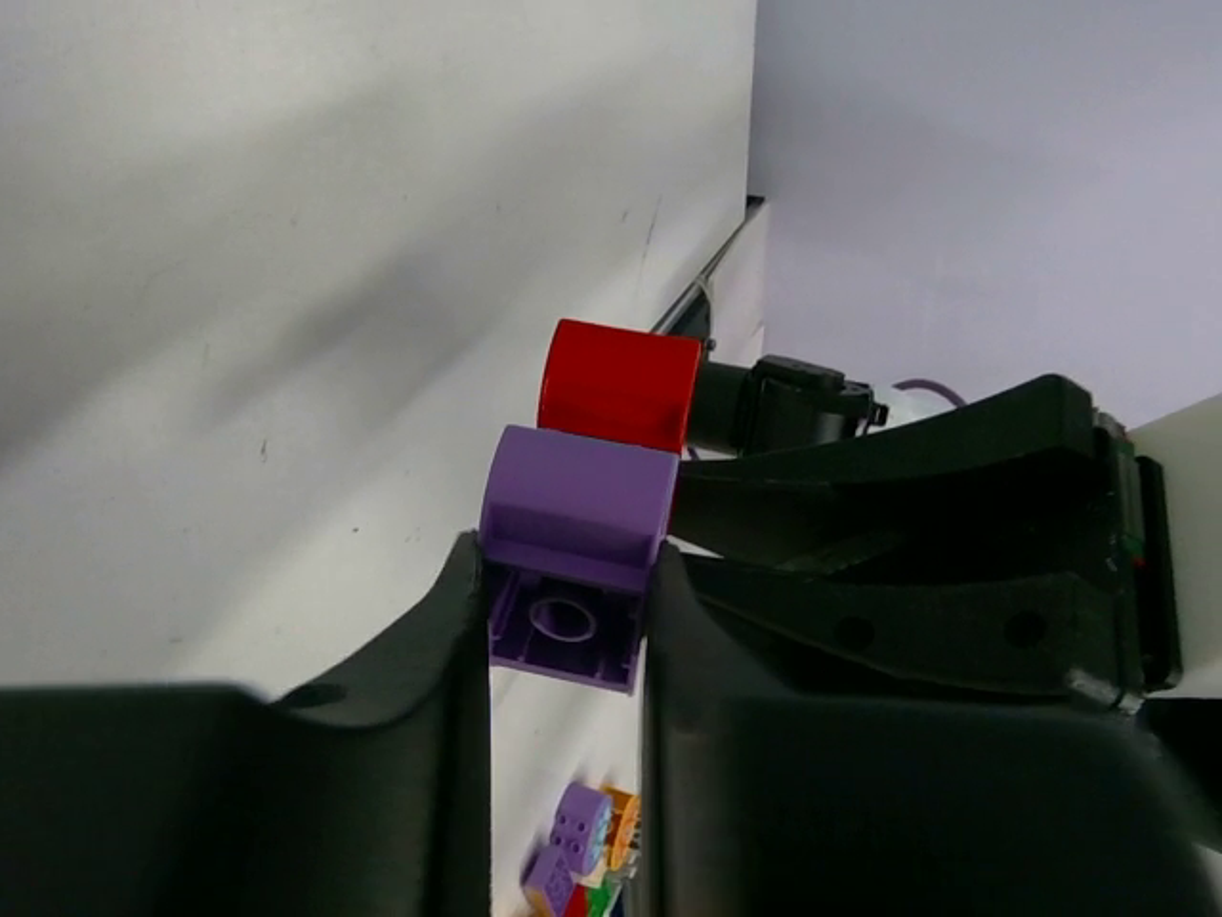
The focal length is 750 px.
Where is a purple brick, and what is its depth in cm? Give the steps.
Pixel: (575, 516)
Edge pixels: (541, 672), (590, 440)
Size in pixels = √((590 − 541)² + (672 − 440)²) = 237 px
Physical size ≈ 4.4 cm
Depth = focal length × physical size ÷ size in pixels = 750 × 4.4 ÷ 237 = 13.9 cm
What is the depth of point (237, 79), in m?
0.188
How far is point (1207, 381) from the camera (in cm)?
65.1
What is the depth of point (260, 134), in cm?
19.8
